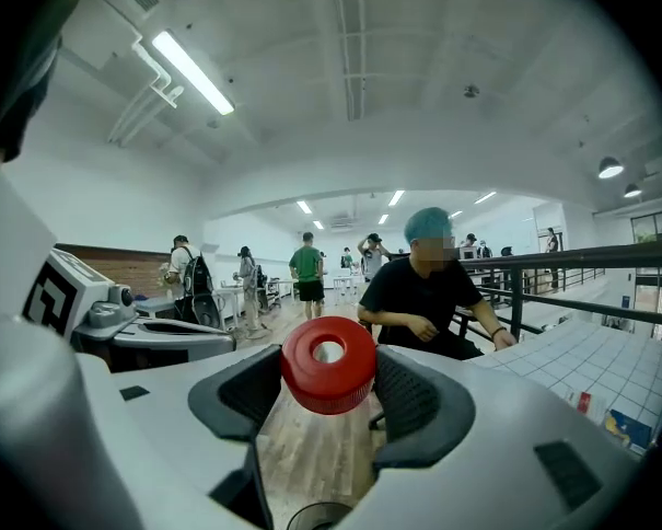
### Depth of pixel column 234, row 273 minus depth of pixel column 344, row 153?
3.9 feet

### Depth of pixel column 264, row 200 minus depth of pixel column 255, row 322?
-1.5 feet

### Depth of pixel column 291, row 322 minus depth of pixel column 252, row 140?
3.4 feet

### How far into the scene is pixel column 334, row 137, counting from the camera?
7.2 feet

